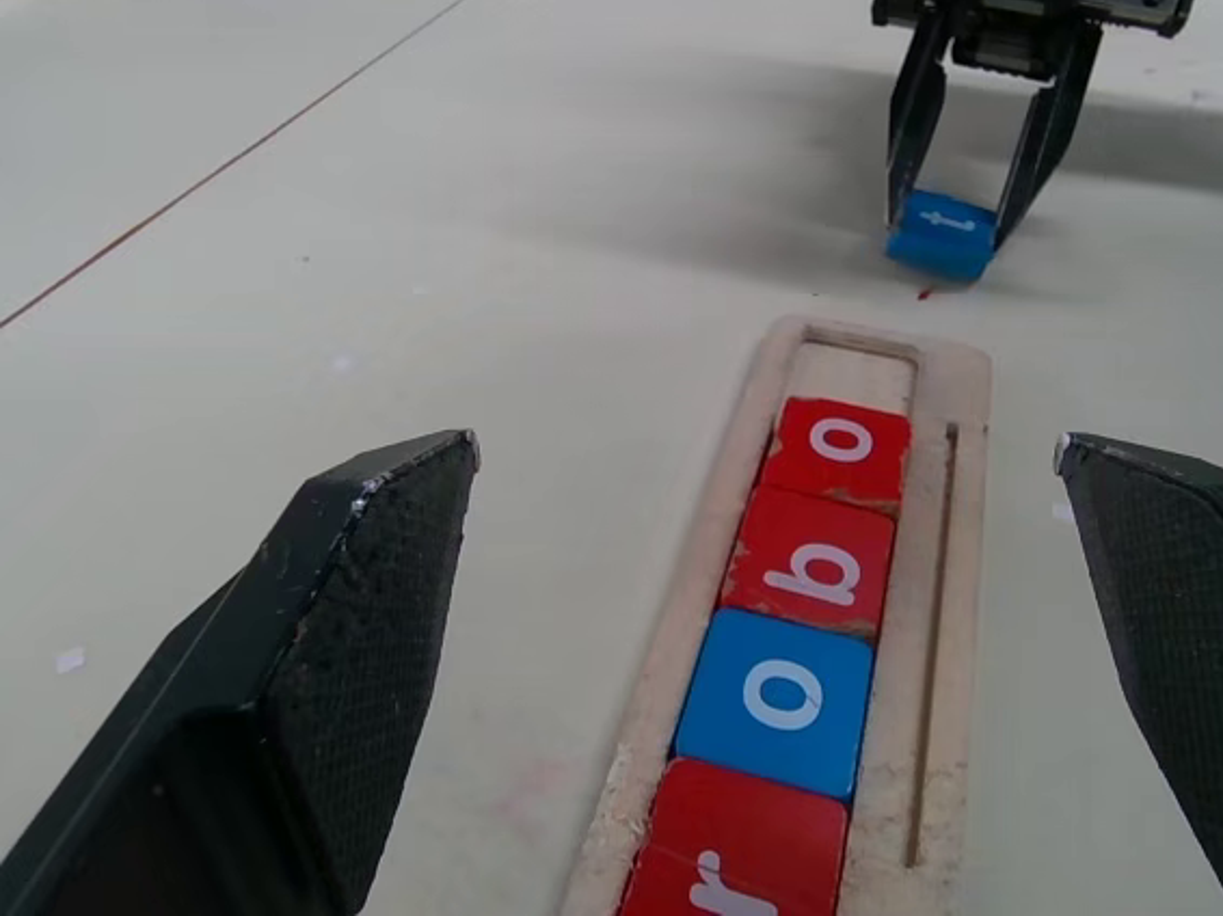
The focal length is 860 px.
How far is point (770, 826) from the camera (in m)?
0.137
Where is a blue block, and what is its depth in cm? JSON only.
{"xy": [781, 690], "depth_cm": 15.5}
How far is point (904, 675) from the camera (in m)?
0.163
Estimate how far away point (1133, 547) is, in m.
0.088
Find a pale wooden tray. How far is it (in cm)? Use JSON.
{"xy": [904, 845], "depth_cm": 14.0}
